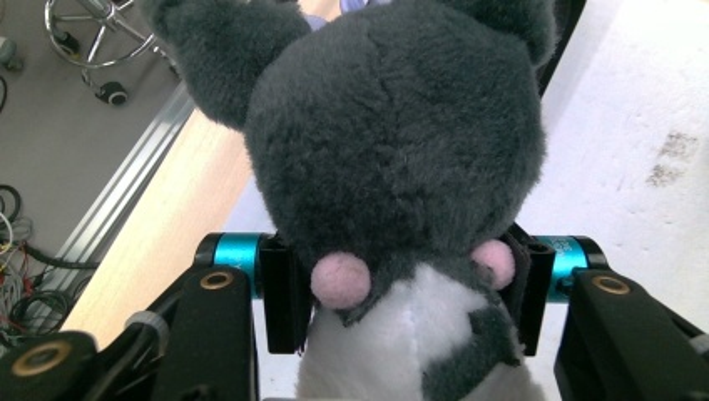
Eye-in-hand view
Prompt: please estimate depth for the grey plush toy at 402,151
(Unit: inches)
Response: Depth: 2.5 inches.

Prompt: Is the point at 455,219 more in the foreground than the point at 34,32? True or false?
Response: true

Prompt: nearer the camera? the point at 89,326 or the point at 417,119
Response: Closer: the point at 417,119

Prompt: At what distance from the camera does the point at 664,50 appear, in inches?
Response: About 11.8 inches from the camera.

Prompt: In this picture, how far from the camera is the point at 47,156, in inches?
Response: I'd estimate 39.6 inches.

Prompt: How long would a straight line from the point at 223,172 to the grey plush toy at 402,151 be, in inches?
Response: Straight line: 11.2 inches.

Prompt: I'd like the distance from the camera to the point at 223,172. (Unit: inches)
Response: Roughly 12.6 inches.

